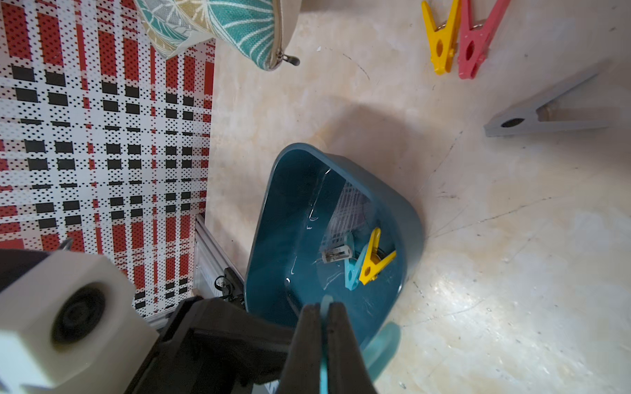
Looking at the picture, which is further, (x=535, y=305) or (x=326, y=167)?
(x=326, y=167)

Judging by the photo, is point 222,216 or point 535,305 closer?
point 535,305

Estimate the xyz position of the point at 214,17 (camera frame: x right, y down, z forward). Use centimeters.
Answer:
(-8.1, -13.6, 18.7)

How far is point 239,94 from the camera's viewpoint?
416mm

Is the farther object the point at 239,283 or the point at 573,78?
the point at 239,283

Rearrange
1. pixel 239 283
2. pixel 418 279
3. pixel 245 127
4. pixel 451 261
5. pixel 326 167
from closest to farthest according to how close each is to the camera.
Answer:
pixel 451 261
pixel 418 279
pixel 326 167
pixel 245 127
pixel 239 283

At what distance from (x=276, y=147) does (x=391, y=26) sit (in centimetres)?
20.7

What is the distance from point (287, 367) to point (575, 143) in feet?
0.62

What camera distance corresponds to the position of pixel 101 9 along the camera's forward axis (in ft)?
1.29

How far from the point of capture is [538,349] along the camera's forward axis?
0.15 meters

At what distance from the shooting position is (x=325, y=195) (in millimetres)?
279

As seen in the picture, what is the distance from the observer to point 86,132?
0.44 metres

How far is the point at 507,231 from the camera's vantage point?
0.527 feet

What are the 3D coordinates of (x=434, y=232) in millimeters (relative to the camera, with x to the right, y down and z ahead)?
(100, 28, 196)

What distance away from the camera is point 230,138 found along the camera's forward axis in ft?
1.49

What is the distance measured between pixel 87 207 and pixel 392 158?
23.35 inches

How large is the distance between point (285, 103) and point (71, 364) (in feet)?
0.99

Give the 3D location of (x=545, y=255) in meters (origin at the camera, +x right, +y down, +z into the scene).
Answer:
(0.148, 0.035, 0.148)

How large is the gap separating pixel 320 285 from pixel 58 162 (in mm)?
510

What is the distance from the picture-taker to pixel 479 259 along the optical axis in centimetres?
17.5

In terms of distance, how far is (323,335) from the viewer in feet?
0.27

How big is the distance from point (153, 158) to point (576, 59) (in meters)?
0.65

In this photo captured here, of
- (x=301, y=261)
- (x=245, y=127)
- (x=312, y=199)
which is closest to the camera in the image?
(x=312, y=199)
